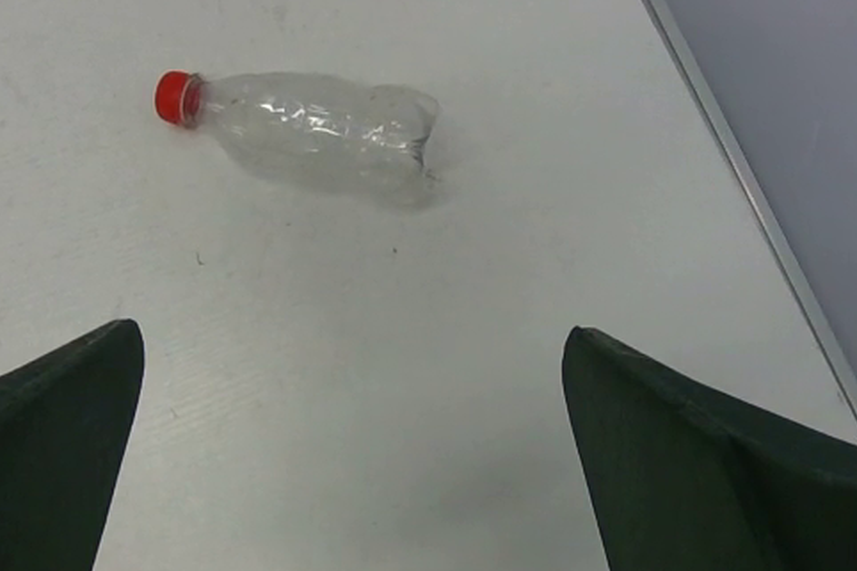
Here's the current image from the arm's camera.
Someone wants to drag the bottle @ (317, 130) to the red cap @ (178, 89). Do they drag it right or left in the picture?
Answer:
left
Is 10 cm forward too short, in the sense that the gripper's fingertips would stop short of the red cap @ (178, 89)?
Answer:
yes
